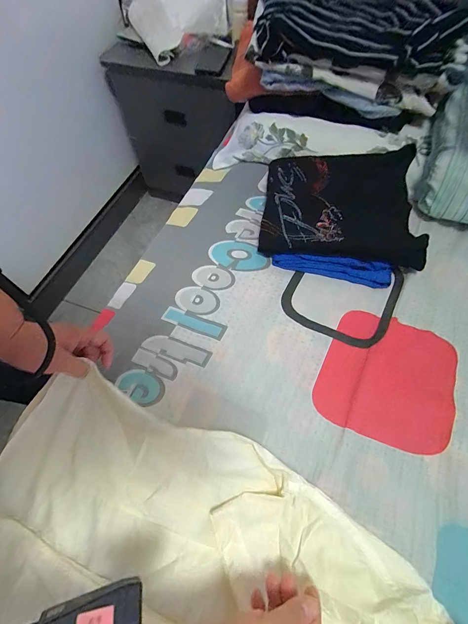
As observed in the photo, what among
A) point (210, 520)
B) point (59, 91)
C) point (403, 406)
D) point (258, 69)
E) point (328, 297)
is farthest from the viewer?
point (59, 91)

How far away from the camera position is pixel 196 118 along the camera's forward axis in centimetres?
96.9

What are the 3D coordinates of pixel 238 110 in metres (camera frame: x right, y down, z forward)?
(0.012, -0.567, 0.836)

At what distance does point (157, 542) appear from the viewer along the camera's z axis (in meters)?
0.349

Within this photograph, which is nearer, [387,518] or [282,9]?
[387,518]

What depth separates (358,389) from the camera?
44.6 centimetres

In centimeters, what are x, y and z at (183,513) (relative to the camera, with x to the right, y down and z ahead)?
(-6.1, 24.2, 35.8)

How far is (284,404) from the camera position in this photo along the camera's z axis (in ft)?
1.404

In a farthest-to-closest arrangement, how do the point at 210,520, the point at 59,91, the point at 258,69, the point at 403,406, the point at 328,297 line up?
the point at 59,91, the point at 258,69, the point at 328,297, the point at 403,406, the point at 210,520

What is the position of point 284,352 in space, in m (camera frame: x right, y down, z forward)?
(0.079, 0.062, 0.461)

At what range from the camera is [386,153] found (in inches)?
23.81

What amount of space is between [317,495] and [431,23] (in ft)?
2.479

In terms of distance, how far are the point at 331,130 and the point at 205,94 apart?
45.4 centimetres

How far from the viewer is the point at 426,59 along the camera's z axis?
52.7cm

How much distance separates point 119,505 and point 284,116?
2.574 ft

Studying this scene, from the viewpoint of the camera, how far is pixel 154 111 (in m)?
1.056

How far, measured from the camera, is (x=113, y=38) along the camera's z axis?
93.6cm

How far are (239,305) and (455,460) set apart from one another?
0.373 m

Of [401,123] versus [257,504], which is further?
[401,123]

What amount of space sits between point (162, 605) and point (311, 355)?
0.347 meters

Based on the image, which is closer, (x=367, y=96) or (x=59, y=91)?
(x=367, y=96)

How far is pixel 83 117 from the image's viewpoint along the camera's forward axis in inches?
45.96

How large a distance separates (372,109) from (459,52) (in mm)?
153
